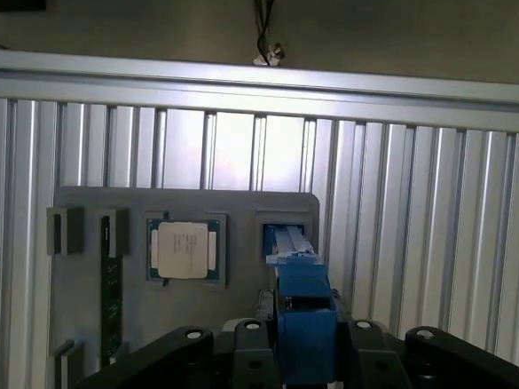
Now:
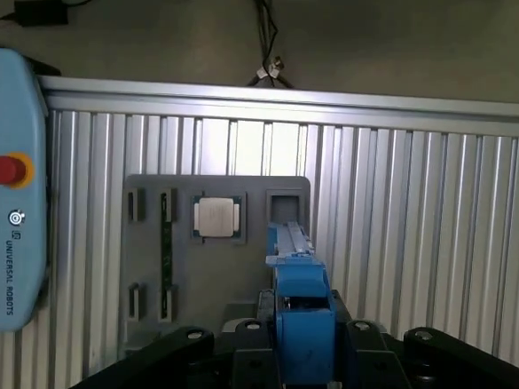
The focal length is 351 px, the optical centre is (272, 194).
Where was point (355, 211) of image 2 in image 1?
[381, 242]
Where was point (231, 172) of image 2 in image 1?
[207, 185]
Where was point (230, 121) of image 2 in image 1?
[206, 113]
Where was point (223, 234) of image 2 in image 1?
[192, 274]
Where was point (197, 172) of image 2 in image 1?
[160, 184]
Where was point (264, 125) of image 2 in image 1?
[255, 119]
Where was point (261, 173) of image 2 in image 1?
[250, 186]
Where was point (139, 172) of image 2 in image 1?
[77, 184]
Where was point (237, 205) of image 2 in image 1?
[213, 234]
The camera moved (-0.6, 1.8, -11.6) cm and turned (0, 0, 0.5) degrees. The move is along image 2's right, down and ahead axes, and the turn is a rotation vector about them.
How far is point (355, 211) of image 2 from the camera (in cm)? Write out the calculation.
Same point in image 1: (381, 242)
Lens distortion: small
Corrected for the turn = (381, 242) rotated by (0, 0, -0.5) degrees = (381, 241)
Disparity in y = 241 − 211 = 30 px
Pixels from centre = 241 − 194 = 47 px
Depth = (focal length × move down − pixels from centre × move ahead) ÷ disparity = (351 × 1.8 − 47 × (-11.6)) ÷ 30 = (631.8 − (-545.2)) ÷ 30 = 1177 ÷ 30 = 39.2 cm
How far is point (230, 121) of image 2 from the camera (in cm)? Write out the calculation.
Same point in image 1: (206, 113)
Lens distortion: small
Corrected for the turn = (206, 113) rotated by (0, 0, -0.5) degrees = (205, 114)
Disparity in x = 205 − 230 = -25 px
Pixels from centre = 205 − 272 = -67 px
Depth = (focal length × move right − pixels from centre × move ahead) ÷ disparity = (351 × (-0.6) − (-67) × (-11.6)) ÷ (-25) = (-210.6 − 777.2) ÷ (-25) = -987.8 ÷ (-25) = 39.5 cm
